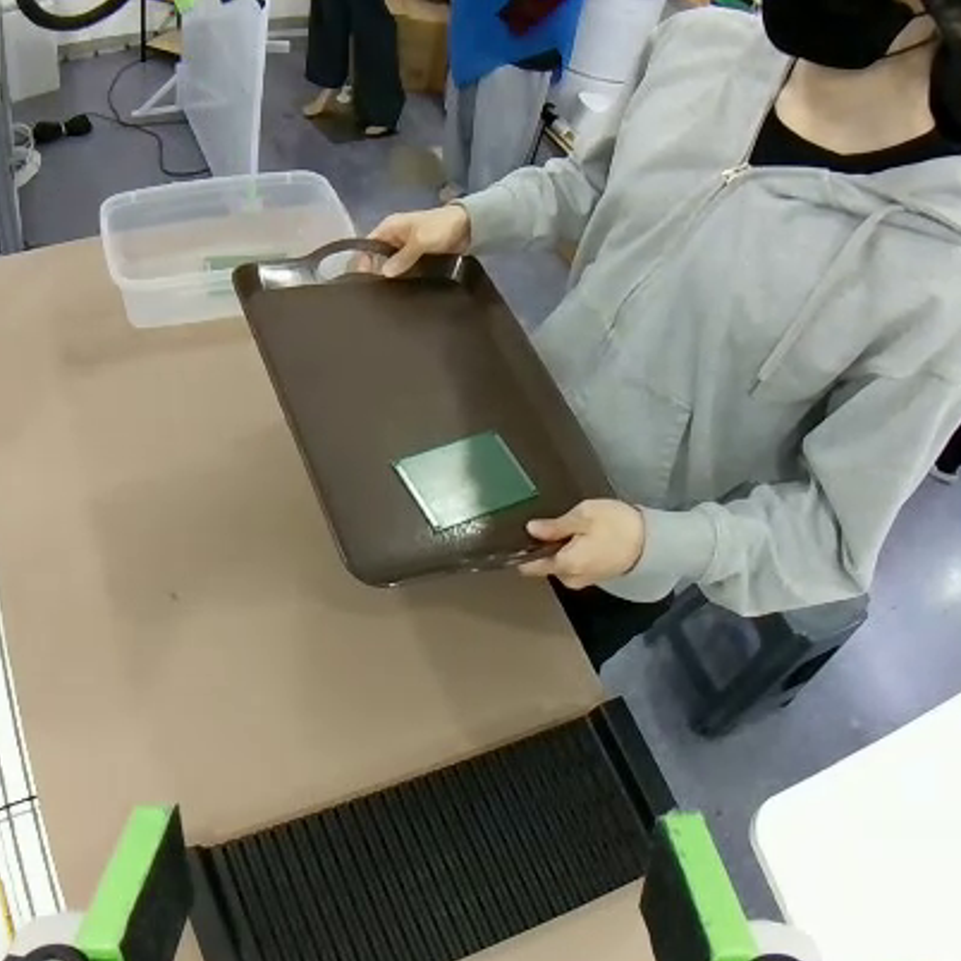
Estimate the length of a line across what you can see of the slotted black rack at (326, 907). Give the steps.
True size ≈ 17.6 cm
Edge pixels: (404, 781), (465, 955)
Size in pixels = √((465 − 404)² + (955 − 781)²) = 184 px
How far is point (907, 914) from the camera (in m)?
0.825
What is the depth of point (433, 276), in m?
0.923
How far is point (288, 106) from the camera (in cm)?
286.0
